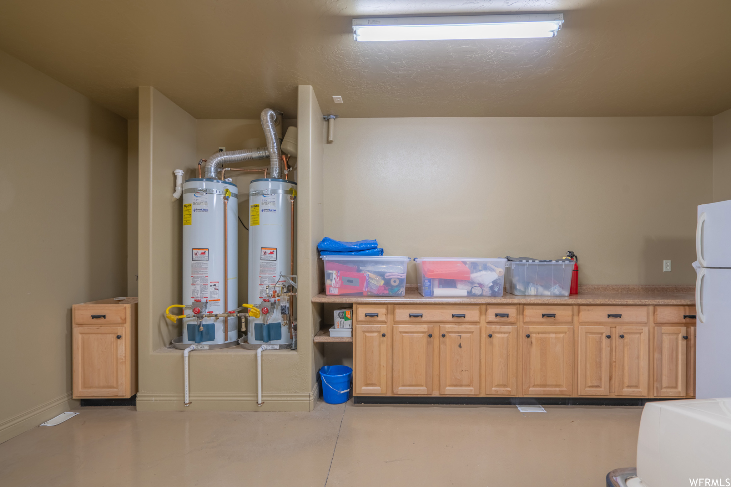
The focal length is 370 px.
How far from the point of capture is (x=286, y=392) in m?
3.17

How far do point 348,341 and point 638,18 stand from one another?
313cm

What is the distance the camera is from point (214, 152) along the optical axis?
4.00 metres

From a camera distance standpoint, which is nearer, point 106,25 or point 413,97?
point 106,25

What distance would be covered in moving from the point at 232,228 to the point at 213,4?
1.92 metres

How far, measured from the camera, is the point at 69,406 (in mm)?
3152

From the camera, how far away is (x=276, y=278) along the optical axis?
3352 mm

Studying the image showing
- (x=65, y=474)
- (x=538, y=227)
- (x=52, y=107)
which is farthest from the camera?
(x=538, y=227)

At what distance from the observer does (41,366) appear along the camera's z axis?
2920mm

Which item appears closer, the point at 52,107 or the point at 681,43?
the point at 681,43

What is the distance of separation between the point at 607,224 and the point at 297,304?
3.26 m

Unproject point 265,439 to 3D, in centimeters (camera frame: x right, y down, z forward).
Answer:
(-72, 142, 268)

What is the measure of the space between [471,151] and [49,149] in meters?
3.81

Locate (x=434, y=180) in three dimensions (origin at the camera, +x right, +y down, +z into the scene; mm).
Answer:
(737, -672, 3936)

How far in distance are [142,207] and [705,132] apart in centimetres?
555

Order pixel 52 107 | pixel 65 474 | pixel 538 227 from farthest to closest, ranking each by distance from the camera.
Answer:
1. pixel 538 227
2. pixel 52 107
3. pixel 65 474

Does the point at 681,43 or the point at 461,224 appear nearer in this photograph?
the point at 681,43

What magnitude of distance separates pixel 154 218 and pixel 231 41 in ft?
5.43

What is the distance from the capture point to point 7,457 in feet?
8.00

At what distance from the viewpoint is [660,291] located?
379cm

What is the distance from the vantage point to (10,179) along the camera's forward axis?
271cm

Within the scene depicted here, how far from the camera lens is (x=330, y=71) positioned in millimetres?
2941

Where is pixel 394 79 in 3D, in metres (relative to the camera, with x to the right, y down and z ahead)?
(0.24, -1.35, 3.04)
